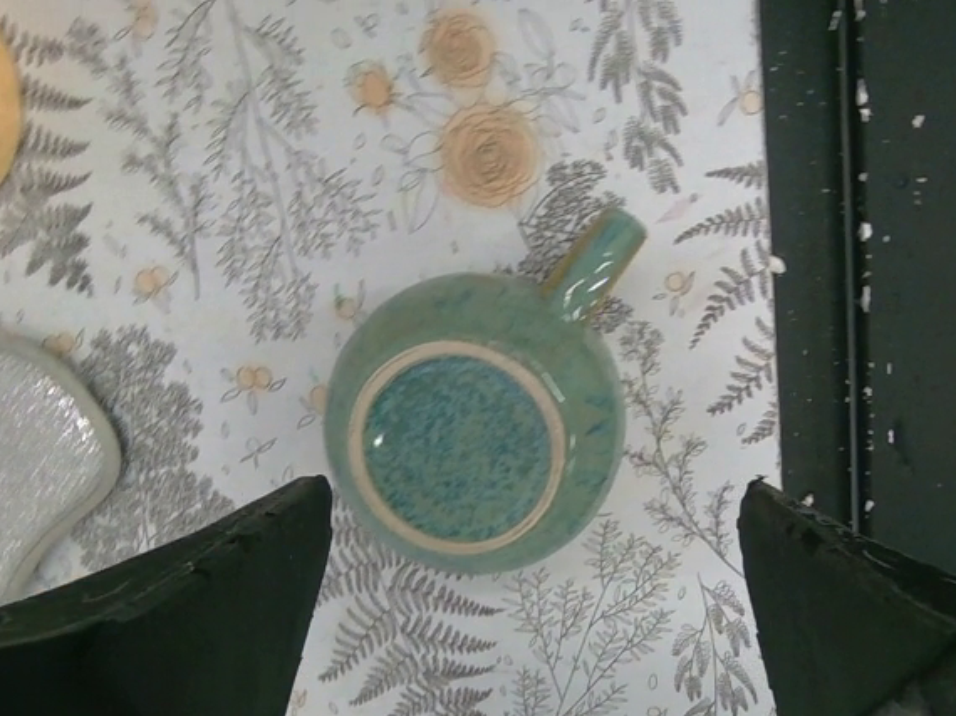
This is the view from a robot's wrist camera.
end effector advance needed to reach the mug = 6 centimeters.
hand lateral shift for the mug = Left 2 centimeters.
